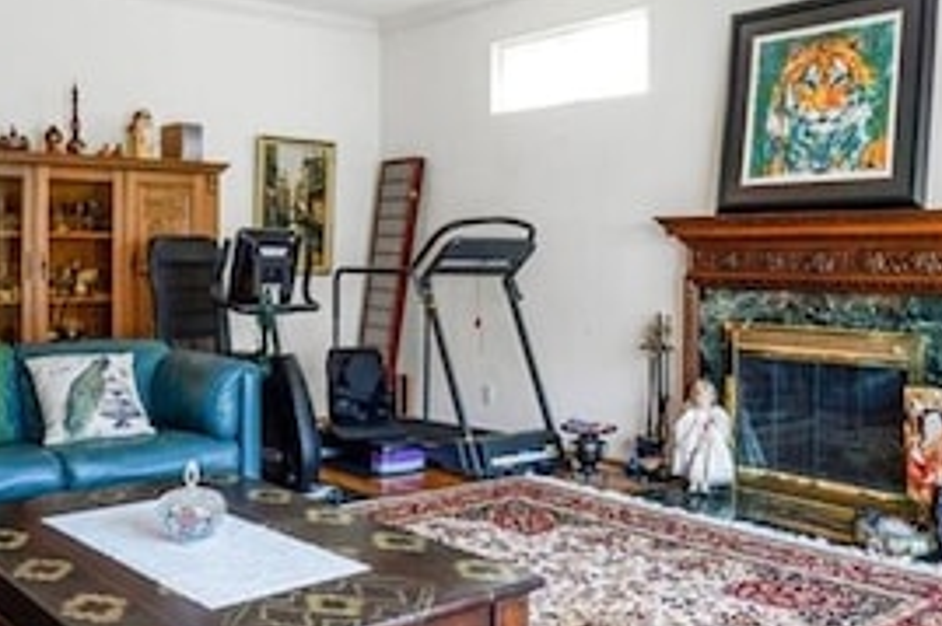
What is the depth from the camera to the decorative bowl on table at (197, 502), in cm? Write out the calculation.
Edges: (211, 485), (169, 538)
Actual span across the line of sight ≈ 16.5 cm
Span in the image = √((211 − 169)² + (538 − 485)²) = 68 px
Focal length ≈ 1070 px
Depth = focal length × actual span ÷ span in the image = 1070 × 16.5 ÷ 68 = 259.6 cm
